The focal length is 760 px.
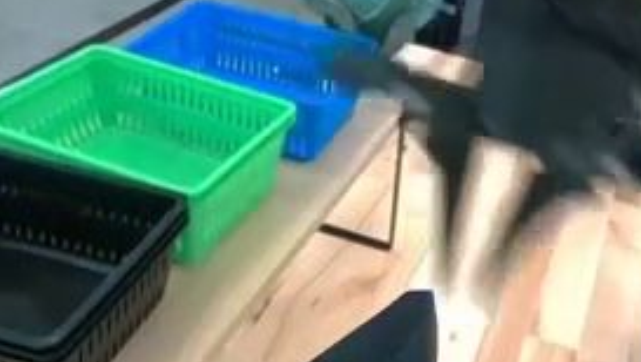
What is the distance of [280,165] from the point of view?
0.547 m

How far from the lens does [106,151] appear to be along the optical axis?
0.535 meters

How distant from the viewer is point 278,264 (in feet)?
1.533

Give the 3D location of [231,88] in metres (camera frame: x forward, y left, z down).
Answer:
(0.504, 0.053, -0.058)

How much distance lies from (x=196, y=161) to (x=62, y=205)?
0.110 meters

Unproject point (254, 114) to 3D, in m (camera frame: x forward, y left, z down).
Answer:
(0.504, 0.039, -0.042)

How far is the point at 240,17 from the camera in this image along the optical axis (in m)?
0.614

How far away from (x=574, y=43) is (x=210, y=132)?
0.974 feet

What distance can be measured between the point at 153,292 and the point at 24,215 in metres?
0.089

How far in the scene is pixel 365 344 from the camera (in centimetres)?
8.6

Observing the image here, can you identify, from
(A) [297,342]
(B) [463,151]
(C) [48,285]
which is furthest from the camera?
(A) [297,342]

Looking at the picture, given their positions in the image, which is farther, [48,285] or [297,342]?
[297,342]

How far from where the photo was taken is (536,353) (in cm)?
60.1

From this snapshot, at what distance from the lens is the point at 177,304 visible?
1.433ft

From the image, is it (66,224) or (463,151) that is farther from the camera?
(66,224)

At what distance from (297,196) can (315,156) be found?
0.045 m

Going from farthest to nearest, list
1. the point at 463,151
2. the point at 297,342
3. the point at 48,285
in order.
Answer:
the point at 297,342 → the point at 48,285 → the point at 463,151

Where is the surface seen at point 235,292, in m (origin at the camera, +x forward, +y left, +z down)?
(0.447, 0.045, 0.063)

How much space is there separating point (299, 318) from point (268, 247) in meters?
0.171

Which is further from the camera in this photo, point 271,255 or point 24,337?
point 271,255

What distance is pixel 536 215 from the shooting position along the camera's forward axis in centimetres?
32.9

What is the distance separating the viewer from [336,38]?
58.7cm

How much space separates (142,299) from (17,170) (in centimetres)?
9.9
